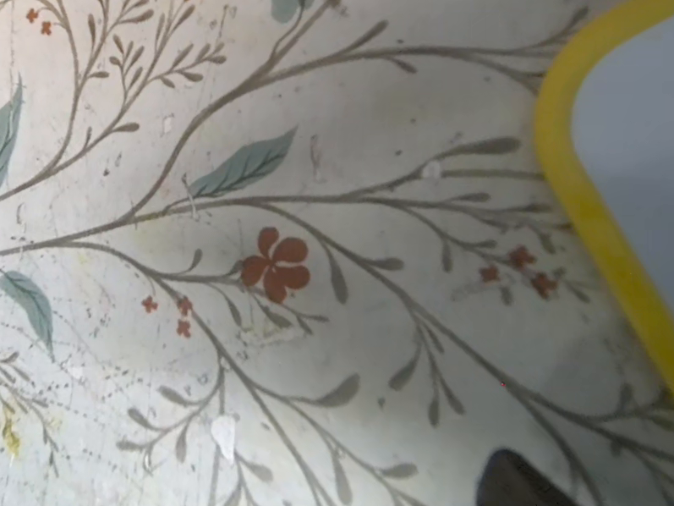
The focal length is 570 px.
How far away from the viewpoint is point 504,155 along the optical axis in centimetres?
12.2

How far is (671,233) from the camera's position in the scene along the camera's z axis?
117mm

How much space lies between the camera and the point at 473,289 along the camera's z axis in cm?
12.5

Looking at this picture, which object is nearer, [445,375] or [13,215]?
[445,375]

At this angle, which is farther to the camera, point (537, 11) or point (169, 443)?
point (169, 443)

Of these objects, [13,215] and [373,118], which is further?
[13,215]

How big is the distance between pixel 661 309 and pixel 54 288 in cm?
13.5

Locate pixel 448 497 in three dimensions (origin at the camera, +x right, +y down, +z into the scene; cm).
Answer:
(2.0, 4.4, 12.9)

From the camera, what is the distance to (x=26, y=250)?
0.148 meters

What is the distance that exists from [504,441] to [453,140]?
5.5 centimetres

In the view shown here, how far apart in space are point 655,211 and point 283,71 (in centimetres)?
7.5

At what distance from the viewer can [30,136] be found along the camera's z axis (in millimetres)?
145

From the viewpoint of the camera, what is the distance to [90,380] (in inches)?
5.75

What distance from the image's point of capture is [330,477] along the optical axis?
134 mm

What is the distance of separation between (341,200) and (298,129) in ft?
0.059

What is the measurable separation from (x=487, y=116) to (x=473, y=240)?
0.92 inches

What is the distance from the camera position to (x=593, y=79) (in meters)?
0.117

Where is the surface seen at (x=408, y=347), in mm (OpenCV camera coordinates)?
(13, 17, 128)

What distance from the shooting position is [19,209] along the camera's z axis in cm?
14.8

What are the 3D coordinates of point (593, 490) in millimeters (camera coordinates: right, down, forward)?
(44, 38, 124)

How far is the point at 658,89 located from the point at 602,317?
40 mm
